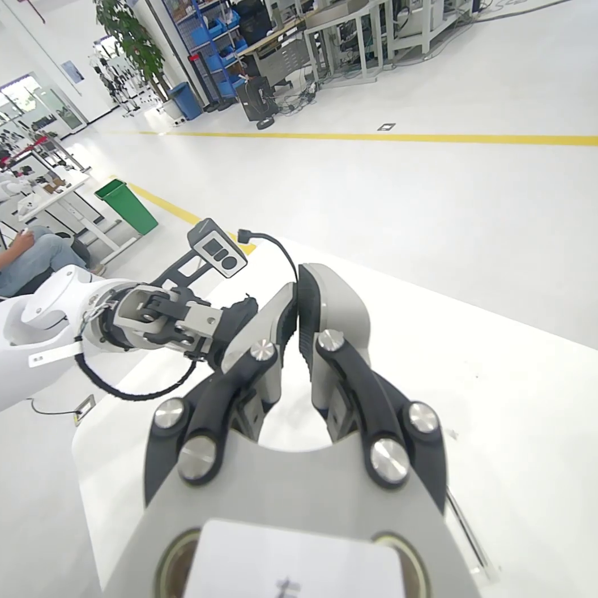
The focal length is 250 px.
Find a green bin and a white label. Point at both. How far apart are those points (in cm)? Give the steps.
Green bin: at (116, 193), depth ≈ 227.5 cm
White label: at (240, 559), depth ≈ 4.4 cm
Gap in the image plane ≈ 180.6 cm
Depth gap = 227.5 − 4.4 = 223.1 cm
Total distance = √(gap in the image plane² + depth gap²) = √(180.6² + 223.1²) = 287.0 cm
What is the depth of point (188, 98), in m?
4.82
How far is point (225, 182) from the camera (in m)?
2.72
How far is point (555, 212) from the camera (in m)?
1.19
